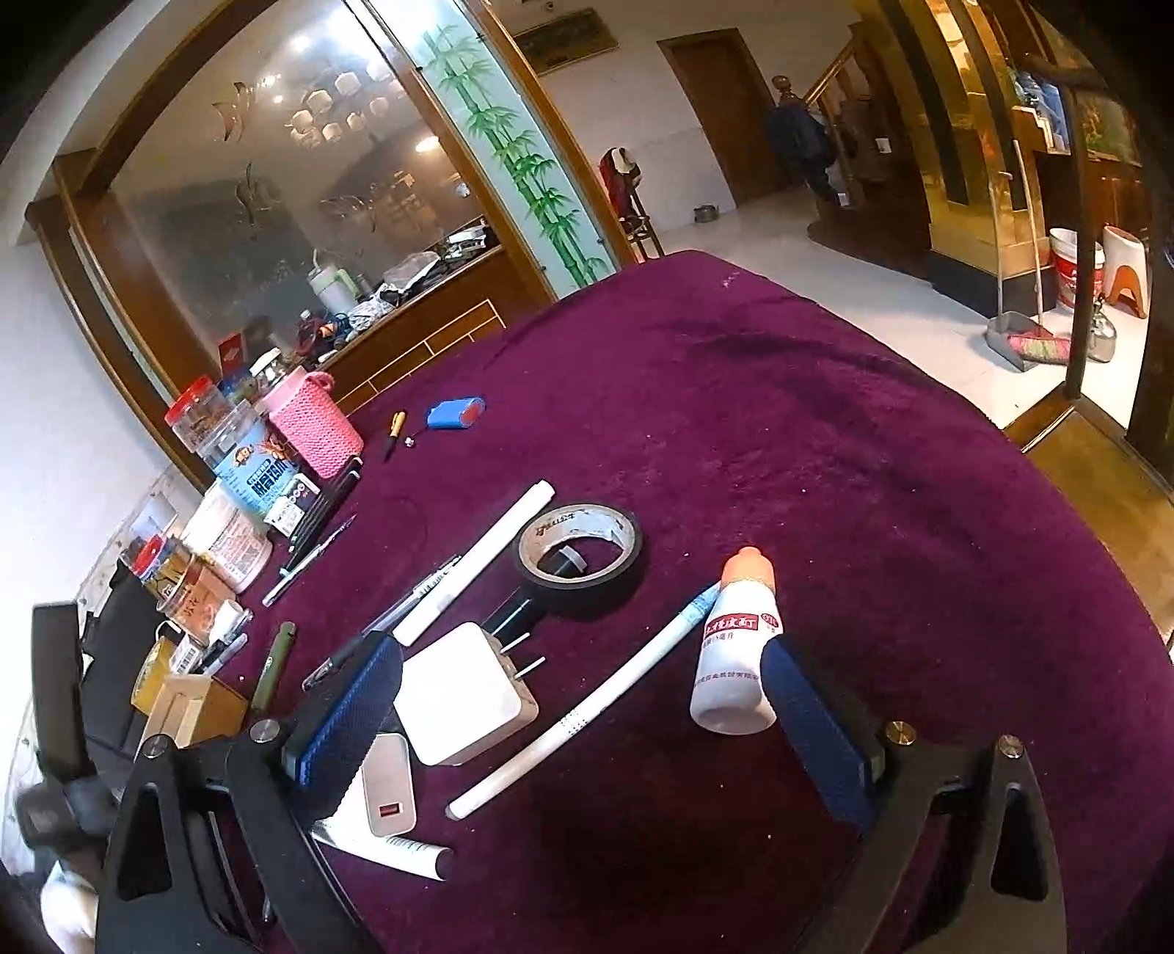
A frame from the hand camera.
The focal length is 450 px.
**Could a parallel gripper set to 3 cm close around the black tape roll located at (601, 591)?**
No.

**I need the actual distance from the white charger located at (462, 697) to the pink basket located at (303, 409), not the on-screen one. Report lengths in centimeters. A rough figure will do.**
46 cm.

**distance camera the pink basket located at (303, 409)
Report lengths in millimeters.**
466 mm.

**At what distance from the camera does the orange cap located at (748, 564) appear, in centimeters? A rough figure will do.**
15 cm.

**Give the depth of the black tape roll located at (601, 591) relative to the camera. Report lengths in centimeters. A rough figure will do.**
18 cm.

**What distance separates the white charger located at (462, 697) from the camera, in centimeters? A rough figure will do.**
16 cm.

